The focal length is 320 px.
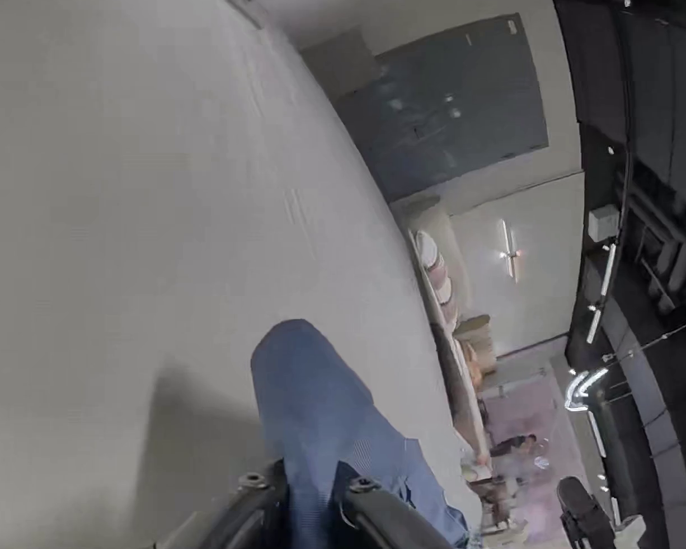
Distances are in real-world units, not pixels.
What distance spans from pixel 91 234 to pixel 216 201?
0.106 meters

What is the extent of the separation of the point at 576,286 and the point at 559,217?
5.431 feet

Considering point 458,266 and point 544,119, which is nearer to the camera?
point 544,119

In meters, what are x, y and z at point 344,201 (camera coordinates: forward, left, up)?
(0.612, -0.005, 0.143)

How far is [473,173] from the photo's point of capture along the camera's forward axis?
10.258ft

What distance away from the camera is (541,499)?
4.423m

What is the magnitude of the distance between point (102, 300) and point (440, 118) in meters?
3.193

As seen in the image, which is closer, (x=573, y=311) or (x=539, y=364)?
(x=573, y=311)

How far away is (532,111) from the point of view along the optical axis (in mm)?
2608

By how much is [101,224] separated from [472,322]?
5144 millimetres

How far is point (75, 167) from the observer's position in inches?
4.11

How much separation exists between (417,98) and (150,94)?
2.957 meters

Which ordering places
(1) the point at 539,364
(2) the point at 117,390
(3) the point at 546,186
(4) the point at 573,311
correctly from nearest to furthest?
1. (2) the point at 117,390
2. (3) the point at 546,186
3. (4) the point at 573,311
4. (1) the point at 539,364

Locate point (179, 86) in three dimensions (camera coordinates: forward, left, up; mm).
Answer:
(207, 124, 157)

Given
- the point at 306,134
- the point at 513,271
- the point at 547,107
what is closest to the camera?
the point at 306,134

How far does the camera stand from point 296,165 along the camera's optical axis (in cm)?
40.9

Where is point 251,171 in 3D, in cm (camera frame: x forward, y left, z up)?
(27.3, 8.0, 9.5)

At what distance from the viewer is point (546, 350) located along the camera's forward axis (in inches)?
219.83

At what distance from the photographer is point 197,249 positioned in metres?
0.170

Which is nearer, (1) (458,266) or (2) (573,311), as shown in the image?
(1) (458,266)

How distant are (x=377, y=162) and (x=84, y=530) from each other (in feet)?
10.661

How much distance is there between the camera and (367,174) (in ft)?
4.192

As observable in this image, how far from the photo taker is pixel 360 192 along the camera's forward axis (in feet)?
2.772
